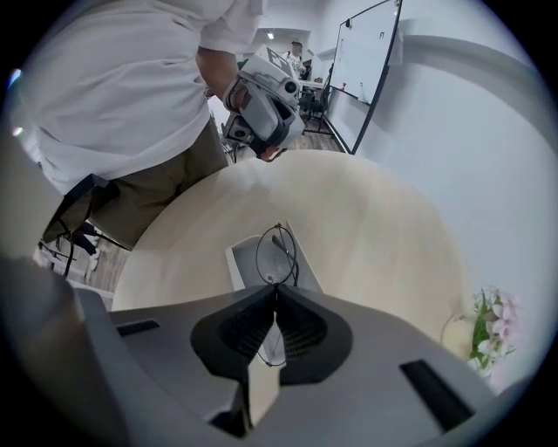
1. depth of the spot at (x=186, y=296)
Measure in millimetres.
160 millimetres
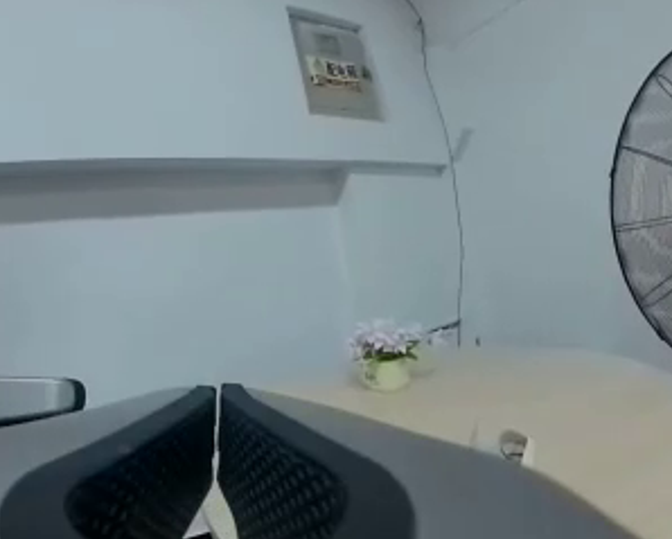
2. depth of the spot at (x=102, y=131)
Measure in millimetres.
805 millimetres
